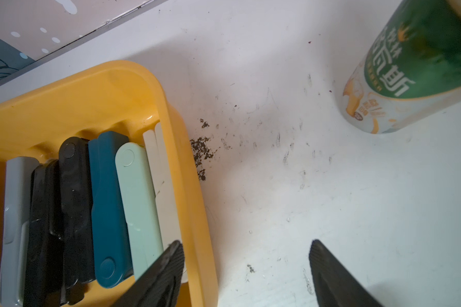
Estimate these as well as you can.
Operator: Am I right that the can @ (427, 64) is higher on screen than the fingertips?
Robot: yes
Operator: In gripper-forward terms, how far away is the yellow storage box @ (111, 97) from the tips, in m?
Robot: 0.110 meters
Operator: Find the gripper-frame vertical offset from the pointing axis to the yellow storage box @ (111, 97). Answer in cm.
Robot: 5.4 centimeters up
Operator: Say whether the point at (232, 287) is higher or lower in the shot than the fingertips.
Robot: lower
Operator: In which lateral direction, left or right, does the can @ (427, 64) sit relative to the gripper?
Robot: right
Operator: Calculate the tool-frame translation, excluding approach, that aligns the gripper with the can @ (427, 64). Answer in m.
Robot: 0.091 meters to the right and 0.085 meters up
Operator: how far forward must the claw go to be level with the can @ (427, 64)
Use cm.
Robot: 3.5 centimeters
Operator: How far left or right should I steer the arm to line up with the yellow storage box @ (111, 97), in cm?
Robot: 13.5 centimeters to the left
